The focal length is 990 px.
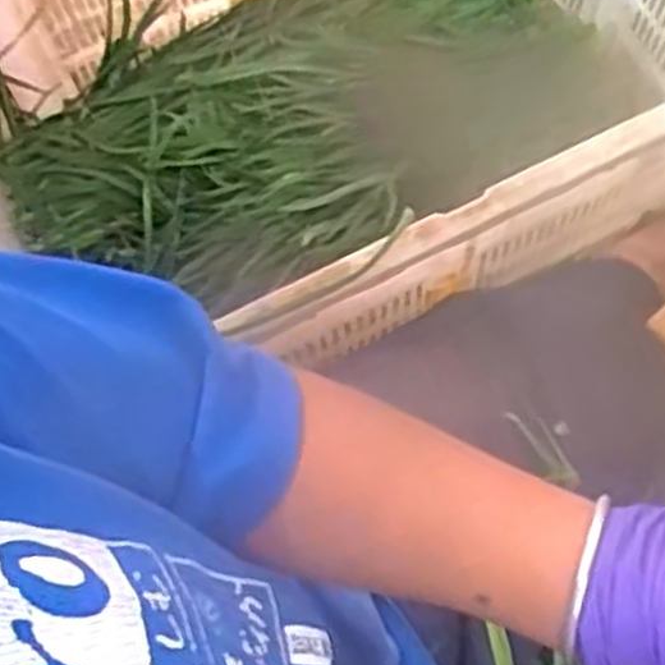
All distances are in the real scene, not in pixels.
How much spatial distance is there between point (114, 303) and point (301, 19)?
2.315 ft

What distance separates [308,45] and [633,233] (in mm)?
375

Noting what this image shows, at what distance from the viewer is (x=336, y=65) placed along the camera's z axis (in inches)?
38.71

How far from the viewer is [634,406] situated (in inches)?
33.29

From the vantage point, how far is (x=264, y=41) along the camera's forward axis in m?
0.993

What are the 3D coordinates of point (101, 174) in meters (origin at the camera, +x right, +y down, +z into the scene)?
(-0.219, -0.151, 0.950)

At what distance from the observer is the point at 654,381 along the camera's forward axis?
84.2 centimetres

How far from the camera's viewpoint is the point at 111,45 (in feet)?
3.292

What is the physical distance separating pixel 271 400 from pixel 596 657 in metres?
0.148

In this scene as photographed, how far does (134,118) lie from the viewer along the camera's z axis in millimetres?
982

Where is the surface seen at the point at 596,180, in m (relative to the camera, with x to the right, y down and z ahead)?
(0.202, -0.116, 0.737)

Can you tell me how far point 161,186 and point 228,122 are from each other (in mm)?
88

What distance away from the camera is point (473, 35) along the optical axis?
103.2cm

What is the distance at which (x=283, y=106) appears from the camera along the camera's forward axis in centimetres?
94.8

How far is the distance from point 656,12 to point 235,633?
0.794 m

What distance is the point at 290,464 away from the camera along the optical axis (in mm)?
379

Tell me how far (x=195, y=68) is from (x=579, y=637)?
30.57 inches

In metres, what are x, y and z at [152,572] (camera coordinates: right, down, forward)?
(-0.052, 0.070, 0.298)
